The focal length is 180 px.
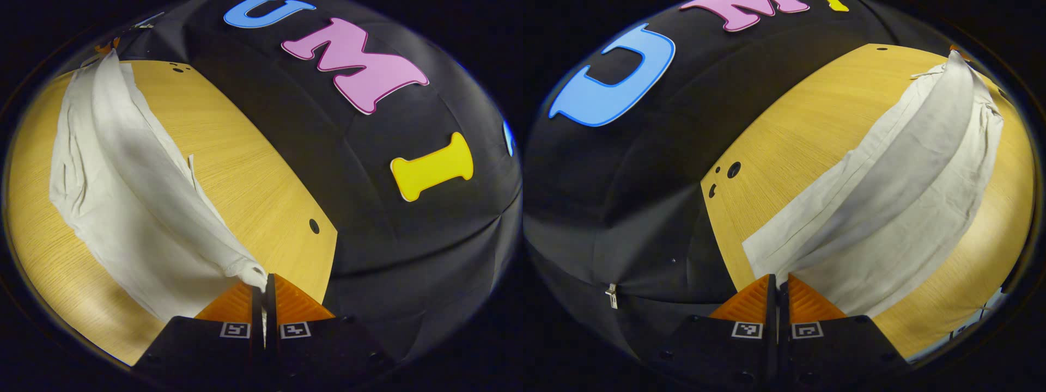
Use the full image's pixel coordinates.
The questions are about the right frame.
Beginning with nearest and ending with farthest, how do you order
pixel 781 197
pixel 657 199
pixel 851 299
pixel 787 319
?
pixel 787 319, pixel 851 299, pixel 781 197, pixel 657 199

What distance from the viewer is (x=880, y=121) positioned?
22.4 cm

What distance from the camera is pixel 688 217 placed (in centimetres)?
49.2

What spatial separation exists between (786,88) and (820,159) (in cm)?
36.0

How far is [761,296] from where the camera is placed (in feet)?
0.315

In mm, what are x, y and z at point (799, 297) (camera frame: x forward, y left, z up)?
(95, -11, -74)

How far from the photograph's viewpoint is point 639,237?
14.32 inches

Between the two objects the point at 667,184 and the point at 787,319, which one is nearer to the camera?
the point at 787,319

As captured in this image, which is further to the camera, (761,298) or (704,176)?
(704,176)

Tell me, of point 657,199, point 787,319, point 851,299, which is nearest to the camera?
point 787,319

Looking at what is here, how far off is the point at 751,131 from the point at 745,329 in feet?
1.672

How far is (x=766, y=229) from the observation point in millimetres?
281

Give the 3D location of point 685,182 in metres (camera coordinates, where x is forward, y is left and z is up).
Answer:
(0.480, 0.310, 0.049)

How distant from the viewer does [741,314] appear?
0.237ft

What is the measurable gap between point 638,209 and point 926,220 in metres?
0.627

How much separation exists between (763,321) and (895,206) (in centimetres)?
18.0

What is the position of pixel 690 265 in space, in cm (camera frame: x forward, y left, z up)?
(45.7, 29.6, -25.1)

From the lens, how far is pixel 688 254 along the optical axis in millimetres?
464

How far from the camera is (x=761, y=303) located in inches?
3.43

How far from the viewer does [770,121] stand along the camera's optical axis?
436 millimetres

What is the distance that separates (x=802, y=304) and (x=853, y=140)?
27.0 cm

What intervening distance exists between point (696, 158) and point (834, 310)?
0.517m

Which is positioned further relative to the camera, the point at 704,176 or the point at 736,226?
the point at 704,176
